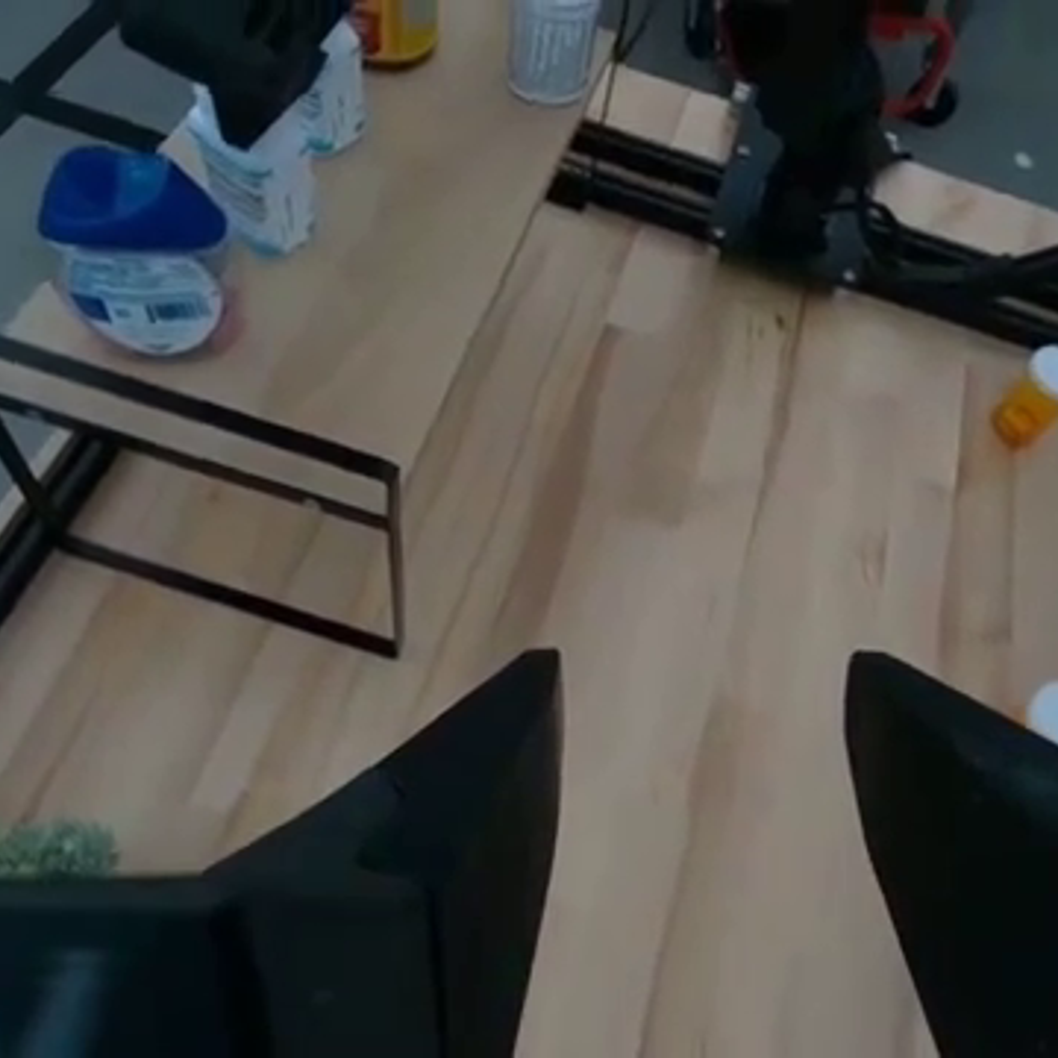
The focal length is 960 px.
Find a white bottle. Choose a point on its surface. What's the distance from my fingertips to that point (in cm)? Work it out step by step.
Where the fingertips would meet: at (721, 704), depth ≈ 11.0 cm
White bottle: at (545, 74), depth ≈ 56.3 cm
Forward = object depth − fingertip depth = 56.3 − 11.0 = 45.3 cm
Right of the fingertips ≈ -6.2 cm
Down from the fingertips ≈ -29.4 cm
Straight-line distance = √(forward² + right² + down²) = √(45.3² + (-6.2)² + (-29.4)²) = 54.4 cm
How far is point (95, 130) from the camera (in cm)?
188.0
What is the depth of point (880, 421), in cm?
70.8
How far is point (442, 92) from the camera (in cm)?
56.6
